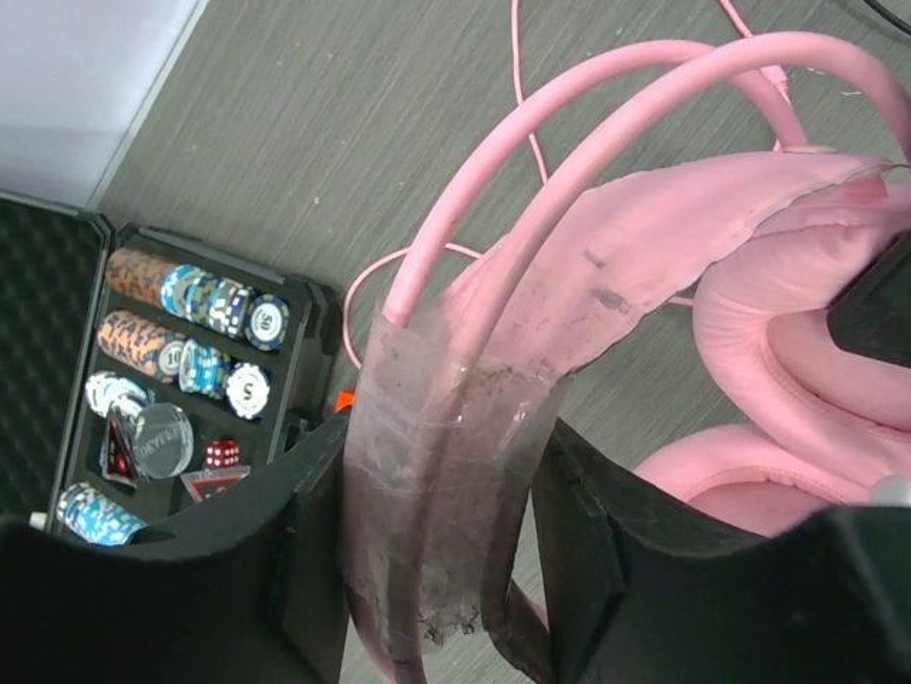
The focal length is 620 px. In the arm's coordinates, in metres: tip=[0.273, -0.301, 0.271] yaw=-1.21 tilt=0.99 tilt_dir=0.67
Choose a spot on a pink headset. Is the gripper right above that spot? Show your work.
Pink headset: pixel (887, 431)
Spot straight below the gripper: (626, 394)
Error right in the image ≈ 0.106 m
Error up in the image ≈ -0.006 m
Image right, in the arm's axes = (cos(yaw), sin(yaw)) = (cos(-1.21), sin(-1.21)) = (0.353, -0.936)
Image up, in the arm's axes = (-sin(yaw), cos(yaw)) = (0.936, 0.353)
Move = error right × image right + error up × image up = 0.106 × (0.353, -0.936) + (-0.006) × (0.936, 0.353) = (0.032, -0.101) m
New position = tip + move = (0.273, -0.301) + (0.032, -0.101) = (0.305, -0.402) m
Length of the move = √(0.032² + (-0.101)²) = 0.106 m
Lined up (within 0.02 m)? 0.106 ≥ 0.02, so no
